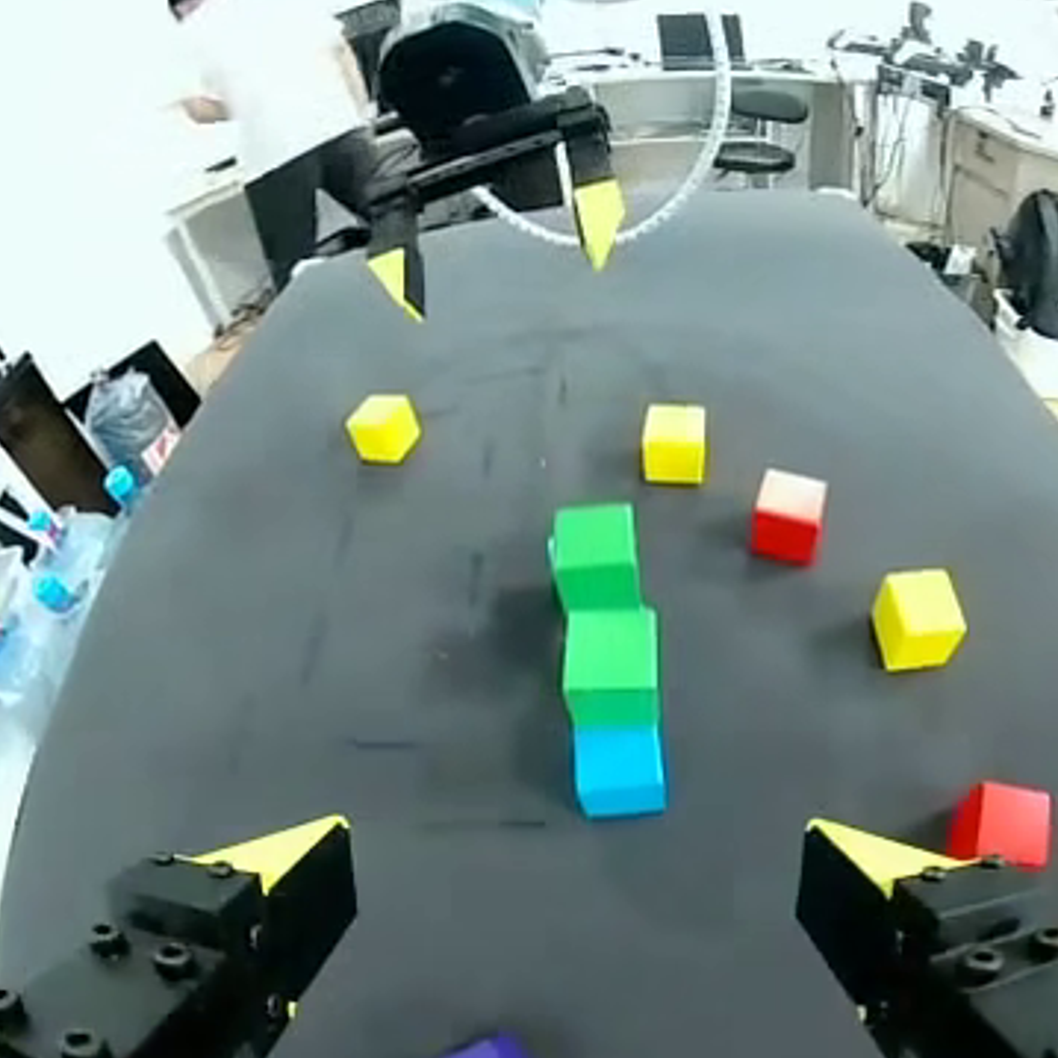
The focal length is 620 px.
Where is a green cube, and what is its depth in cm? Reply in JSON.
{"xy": [608, 640], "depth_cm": 20.2}
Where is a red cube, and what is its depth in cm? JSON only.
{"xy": [791, 502], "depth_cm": 26.3}
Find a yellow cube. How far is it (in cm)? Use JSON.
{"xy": [915, 611], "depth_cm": 22.2}
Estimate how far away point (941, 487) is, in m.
0.295
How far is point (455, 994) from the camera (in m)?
0.192
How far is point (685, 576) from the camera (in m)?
0.287
